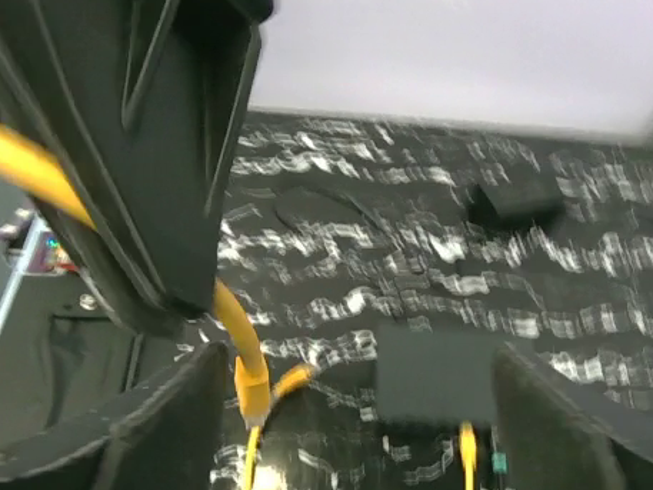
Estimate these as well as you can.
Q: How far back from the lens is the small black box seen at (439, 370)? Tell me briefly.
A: It's 20.5 inches away.
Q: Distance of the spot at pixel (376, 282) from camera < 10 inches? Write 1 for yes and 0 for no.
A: 0
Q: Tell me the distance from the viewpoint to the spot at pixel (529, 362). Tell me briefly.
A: Close to 4.7 inches.
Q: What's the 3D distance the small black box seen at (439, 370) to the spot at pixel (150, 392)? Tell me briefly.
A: Around 17.6 inches, point to point.
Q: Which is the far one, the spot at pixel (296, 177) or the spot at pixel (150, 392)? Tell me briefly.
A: The spot at pixel (296, 177) is deeper.
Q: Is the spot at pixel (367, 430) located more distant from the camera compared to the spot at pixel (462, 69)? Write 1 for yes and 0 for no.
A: 0
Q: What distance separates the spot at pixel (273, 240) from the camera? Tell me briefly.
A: 25.4 inches, roughly.
